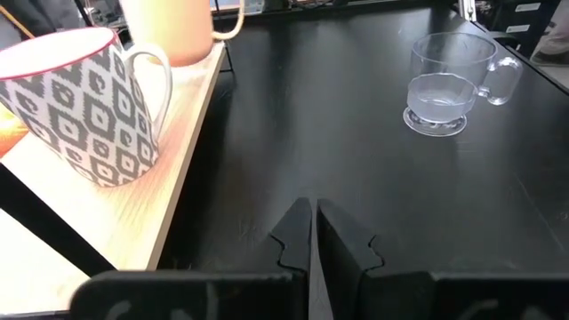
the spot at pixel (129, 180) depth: 23.1 centimeters
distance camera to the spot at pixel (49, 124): 17.7 centimeters
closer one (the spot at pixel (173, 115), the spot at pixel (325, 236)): the spot at pixel (325, 236)
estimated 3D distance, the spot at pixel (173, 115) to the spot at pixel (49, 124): 12.3 centimeters
